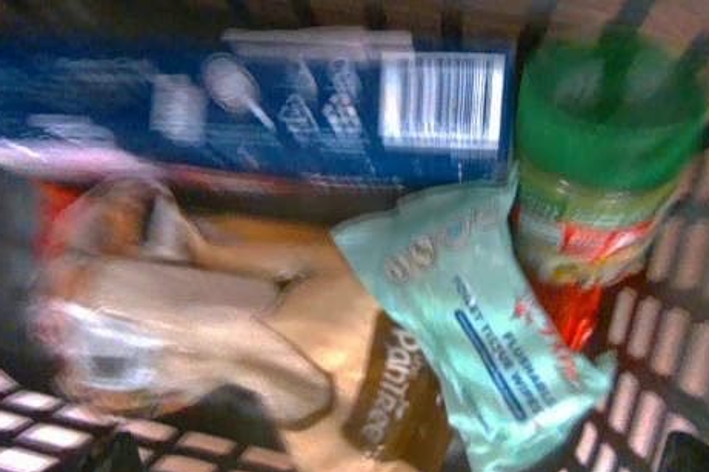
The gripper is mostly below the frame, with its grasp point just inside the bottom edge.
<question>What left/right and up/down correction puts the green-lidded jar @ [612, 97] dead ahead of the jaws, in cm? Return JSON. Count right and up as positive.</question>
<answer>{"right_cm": 7.4, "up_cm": 5.5}</answer>
